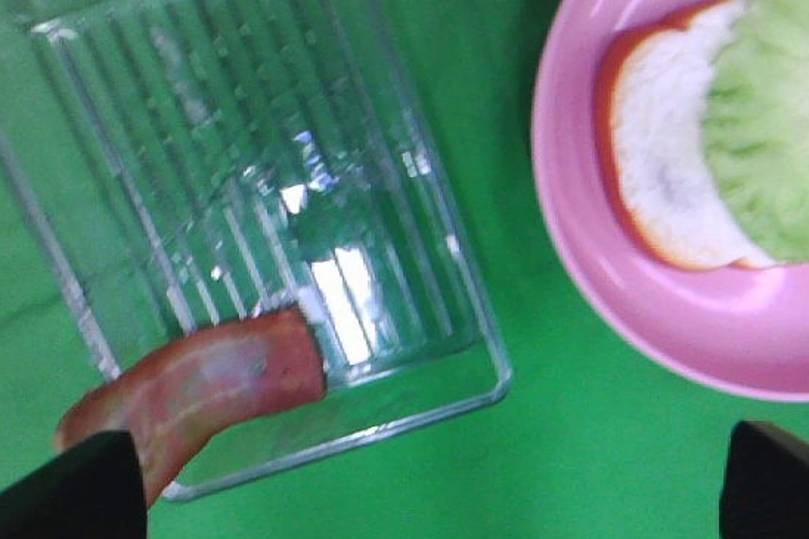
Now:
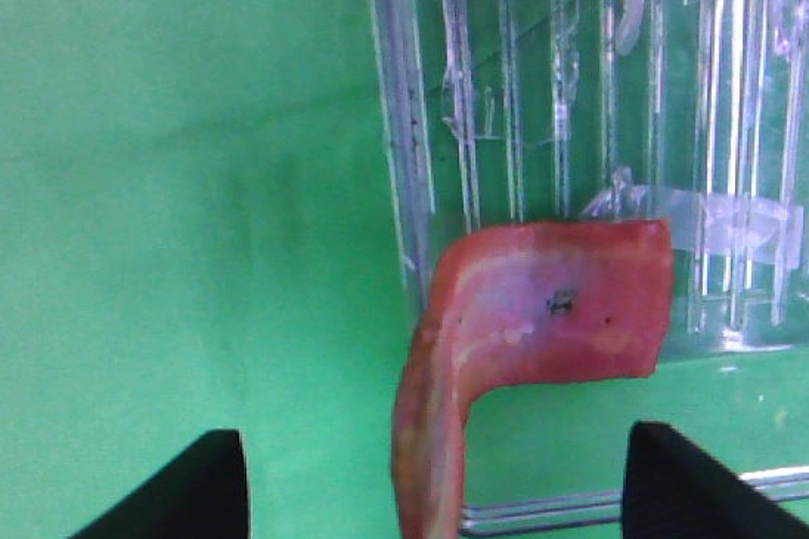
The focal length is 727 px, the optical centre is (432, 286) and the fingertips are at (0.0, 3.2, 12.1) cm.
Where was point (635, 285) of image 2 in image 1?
[292, 347]
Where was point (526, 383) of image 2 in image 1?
[251, 418]
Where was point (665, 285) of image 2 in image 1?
[308, 343]
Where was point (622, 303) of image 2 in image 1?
[289, 359]
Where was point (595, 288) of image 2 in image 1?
[271, 354]
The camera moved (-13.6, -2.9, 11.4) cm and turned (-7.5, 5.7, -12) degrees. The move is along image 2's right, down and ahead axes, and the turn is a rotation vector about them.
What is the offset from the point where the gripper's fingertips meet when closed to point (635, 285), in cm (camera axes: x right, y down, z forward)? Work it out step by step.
In image 1: (292, 347)
Lens distortion: small
Corrected for the turn = (292, 347) rotated by (7.5, -5.7, 12) degrees = (216, 214)
Disparity in x = 216 - 635 = -419 px
Pixels from centre = 216 - 432 = -216 px
Depth = (focal length * move right - pixels from centre * move ahead) / disparity = (727 * (-13.6) - (-216) * 11.4) / (-419) = (-9887.2 - (-2462.4)) / (-419) = -7424.8 / (-419) = 17.7 cm
Right of the camera = (x - centre x) * depth / focal length = (635 - 432) * 17.7 / 727 = 4.9 cm
Down from the camera = (y - centre y) * depth / focal length = (285 - 286) * 17.7 / 727 = 0.0 cm
Offset = (right, down, depth) - fingertips = (4.9, 0.0, 17.7) - (0.0, 3.2, 12.1) = (4.9, -3.2, 5.6) cm
Is that point where the fingertips would close? no
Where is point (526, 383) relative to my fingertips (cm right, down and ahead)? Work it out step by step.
In image 1: (251, 418)
Lens distortion: small
Corrected for the turn = (251, 418) rotated by (7.5, -5.7, 12) degrees = (161, 276)
Disparity in x = 161 - 526 = -365 px
Pixels from centre = 161 - 432 = -271 px
Depth = (focal length * move right - pixels from centre * move ahead) / disparity = (727 * (-13.6) - (-271) * 11.4) / (-365) = (-9887.2 - (-3089.4)) / (-365) = -6797.8 / (-365) = 18.6 cm
Right of the camera = (x - centre x) * depth / focal length = (526 - 432) * 18.6 / 727 = 2.4 cm
Down from the camera = (y - centre y) * depth / focal length = (383 - 286) * 18.6 / 727 = 2.5 cm
Offset = (right, down, depth) - fingertips = (2.4, 2.5, 18.6) - (0.0, 3.2, 12.1) = (2.4, -0.7, 6.5) cm
Is that point where the fingertips would close? no
